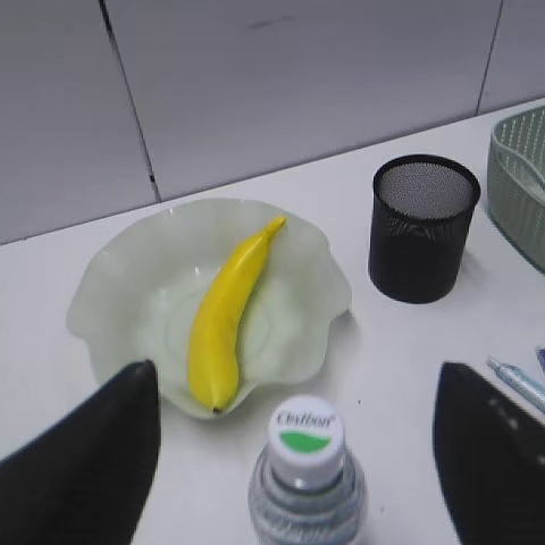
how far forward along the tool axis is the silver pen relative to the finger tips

10.3 inches

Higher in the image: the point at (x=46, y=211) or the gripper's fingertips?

the point at (x=46, y=211)

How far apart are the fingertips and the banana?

11.3 inches

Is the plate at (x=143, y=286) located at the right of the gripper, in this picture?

no

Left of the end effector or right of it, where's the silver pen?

right

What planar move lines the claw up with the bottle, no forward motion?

0.3 inches right, then 4.4 inches down

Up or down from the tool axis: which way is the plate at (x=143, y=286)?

down

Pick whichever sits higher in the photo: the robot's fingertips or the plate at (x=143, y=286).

the plate at (x=143, y=286)

